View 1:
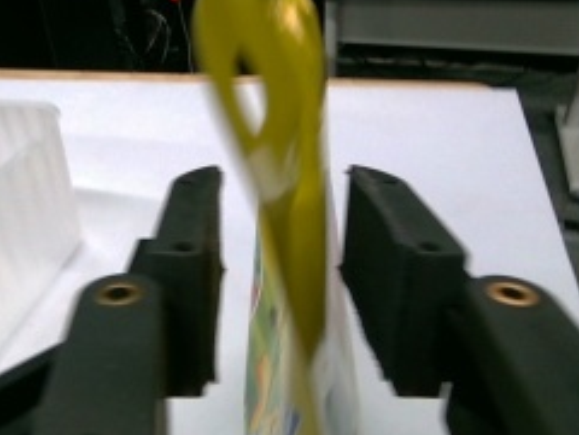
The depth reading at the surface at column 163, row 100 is 19 inches.
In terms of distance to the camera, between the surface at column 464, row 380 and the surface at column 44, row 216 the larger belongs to the surface at column 44, row 216.
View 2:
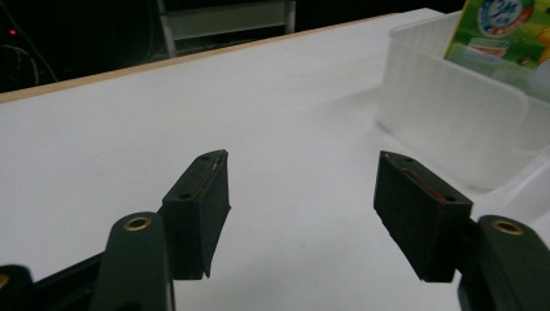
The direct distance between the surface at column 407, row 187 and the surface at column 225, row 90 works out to 12 inches.
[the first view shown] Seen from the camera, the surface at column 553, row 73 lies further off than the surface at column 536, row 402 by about 75 inches.
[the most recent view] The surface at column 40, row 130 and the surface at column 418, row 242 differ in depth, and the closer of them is the surface at column 418, row 242.
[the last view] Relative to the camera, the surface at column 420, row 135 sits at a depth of 10 inches.
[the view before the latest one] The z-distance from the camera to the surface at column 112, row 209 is 14 inches.
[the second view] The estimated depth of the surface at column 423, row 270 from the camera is 3 inches.
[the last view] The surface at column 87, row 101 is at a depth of 13 inches.
